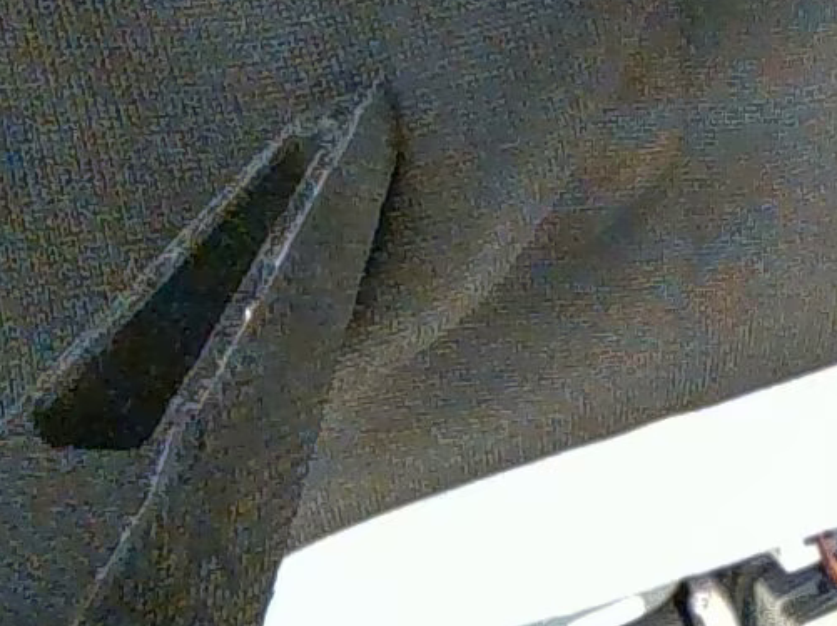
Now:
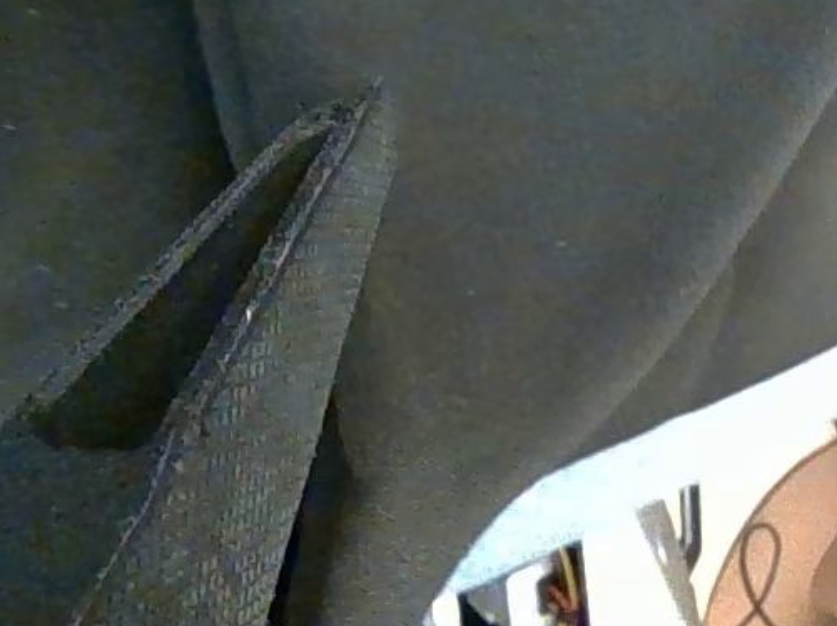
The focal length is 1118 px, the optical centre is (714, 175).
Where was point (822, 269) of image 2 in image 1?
out of view
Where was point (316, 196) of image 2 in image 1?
on the gripper
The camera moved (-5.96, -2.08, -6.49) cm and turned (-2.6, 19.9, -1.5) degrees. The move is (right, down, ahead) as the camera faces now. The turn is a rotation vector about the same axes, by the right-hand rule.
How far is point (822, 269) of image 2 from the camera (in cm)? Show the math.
Same point in image 1: out of view, so can't triangulate
Depth ~ 22.6 cm
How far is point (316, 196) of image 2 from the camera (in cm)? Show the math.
Same point in image 1: it moves with the camera, so can't triangulate
Depth ~ 10.2 cm
